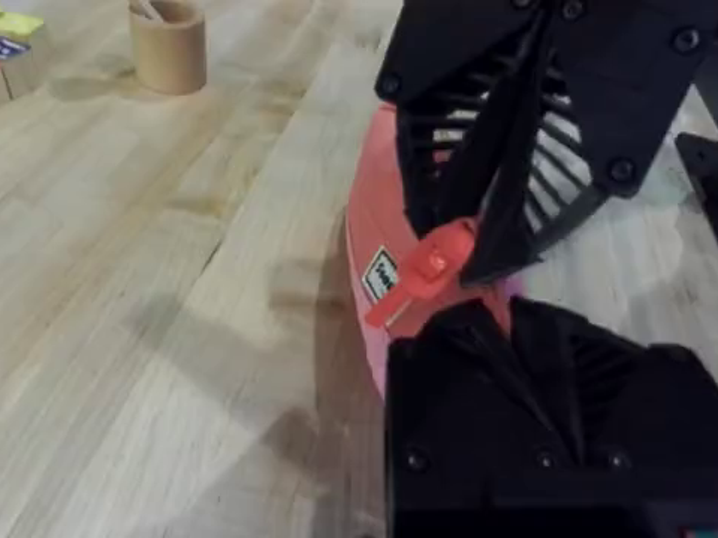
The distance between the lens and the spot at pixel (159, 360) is 287 mm.
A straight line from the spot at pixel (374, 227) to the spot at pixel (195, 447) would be 136 mm long.
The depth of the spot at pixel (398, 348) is 162 mm.
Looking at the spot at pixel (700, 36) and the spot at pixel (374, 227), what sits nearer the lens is the spot at pixel (700, 36).
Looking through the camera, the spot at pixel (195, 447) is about 258 mm away.
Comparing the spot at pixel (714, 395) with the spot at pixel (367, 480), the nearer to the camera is the spot at pixel (714, 395).
